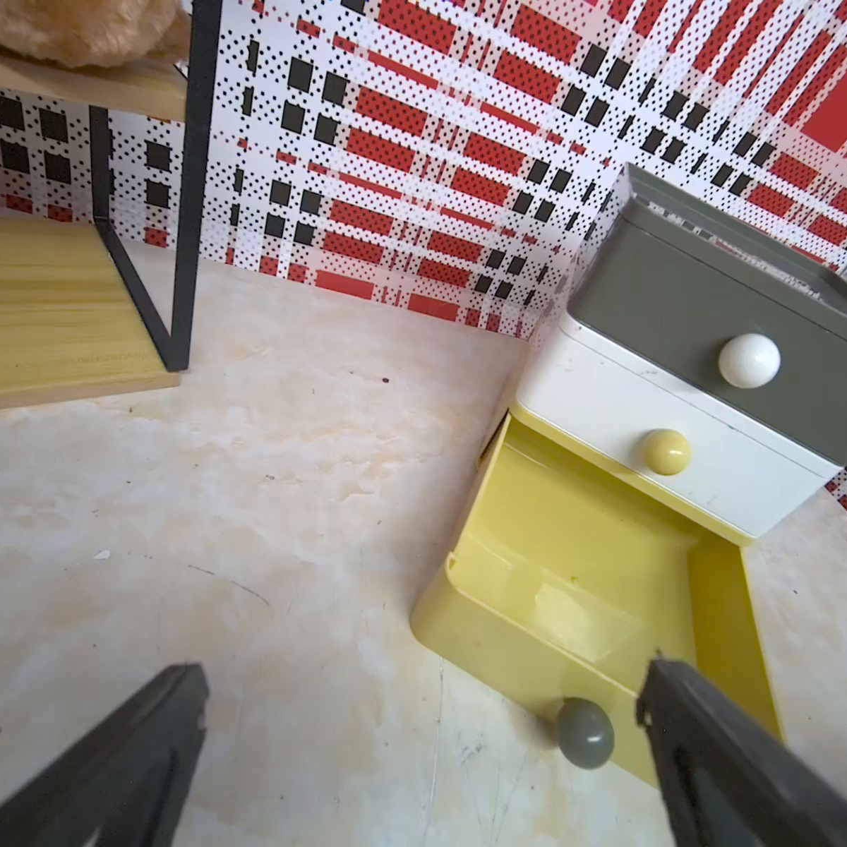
Which way along the image's horizontal axis does the grey knob seen at (582, 721) need to go to meet the white knob seen at (747, 363)? Reply with left or right.
Answer:
Right.
gripper left or right of the yellow knob seen at (667, 454)?
Answer:
Left.
relative to the white knob seen at (747, 363), is the grey knob seen at (582, 721) down or up in the photo
Answer:
Down.
